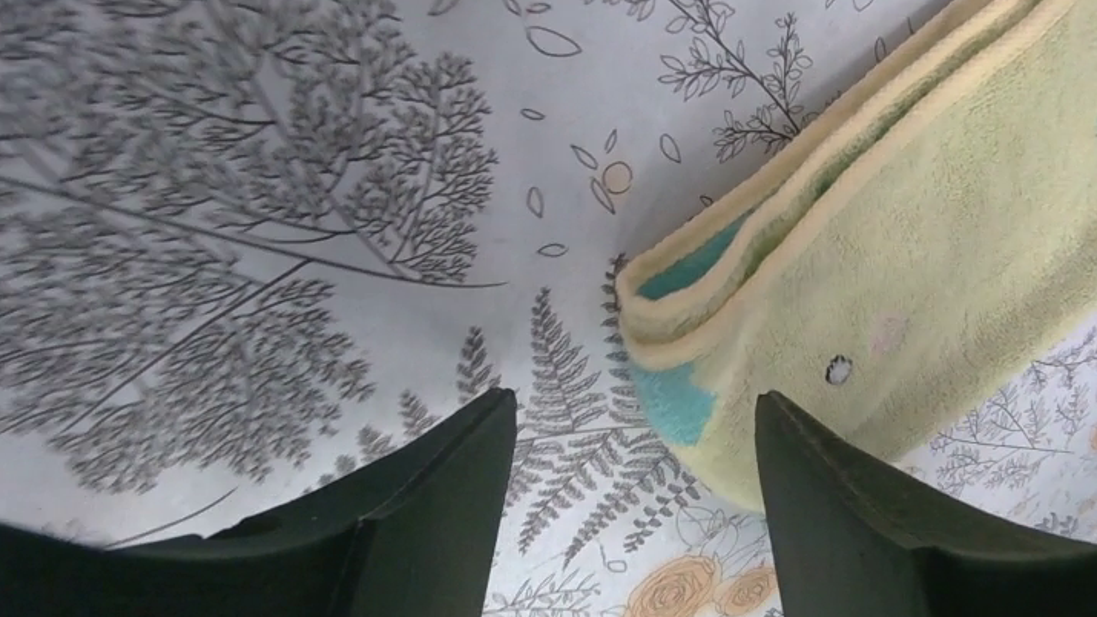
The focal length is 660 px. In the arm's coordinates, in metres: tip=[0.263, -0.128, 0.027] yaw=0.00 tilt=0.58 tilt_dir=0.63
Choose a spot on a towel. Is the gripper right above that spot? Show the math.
Towel: at (993, 184)
Spot straight below the gripper: (592, 352)
Error right in the picture ~ 0.118 m
Error up in the picture ~ 0.030 m
Picture right, in the arm's axes = (cos(yaw), sin(yaw)) = (cos(0.00), sin(0.00)) = (1.000, 0.000)
Picture up, in the arm's axes = (-sin(yaw), cos(yaw)) = (0.000, 1.000)
Move = error right * picture right + error up * picture up = 0.118 * (1.000, 0.000) + 0.030 * (0.000, 1.000) = (0.118, 0.030) m
New position = tip + move = (0.263, -0.128) + (0.118, 0.030) = (0.381, -0.098) m
Distance to move = sqrt(0.118**2 + 0.030**2) = 0.122 m
Lined up (within 0.02 m)? 0.122 >= 0.02, so no
